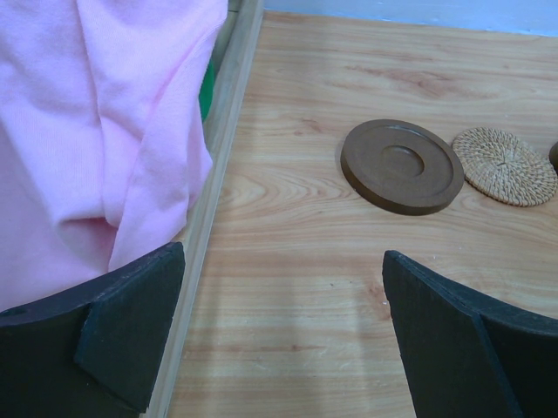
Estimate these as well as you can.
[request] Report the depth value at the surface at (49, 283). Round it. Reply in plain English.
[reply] Along the camera's viewing axis, the surface at (49, 283) is 8 inches out.
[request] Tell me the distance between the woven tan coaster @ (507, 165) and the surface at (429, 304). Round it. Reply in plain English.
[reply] Going straight from the woven tan coaster @ (507, 165) to the surface at (429, 304) covers 11 inches.
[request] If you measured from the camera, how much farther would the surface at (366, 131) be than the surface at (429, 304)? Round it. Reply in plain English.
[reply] Compared with the surface at (429, 304), the surface at (366, 131) is farther from the lens by 9 inches.
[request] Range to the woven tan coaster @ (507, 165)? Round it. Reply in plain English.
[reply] The estimated depth of the woven tan coaster @ (507, 165) from the camera is 13 inches.
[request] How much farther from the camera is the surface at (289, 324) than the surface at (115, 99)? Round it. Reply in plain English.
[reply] The difference in camera distance, the surface at (289, 324) minus the surface at (115, 99), is 2 inches.
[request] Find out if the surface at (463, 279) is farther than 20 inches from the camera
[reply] No
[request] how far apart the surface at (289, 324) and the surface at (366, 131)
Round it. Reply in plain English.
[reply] In the real scene, the surface at (289, 324) and the surface at (366, 131) are separated by 8 inches, point to point.
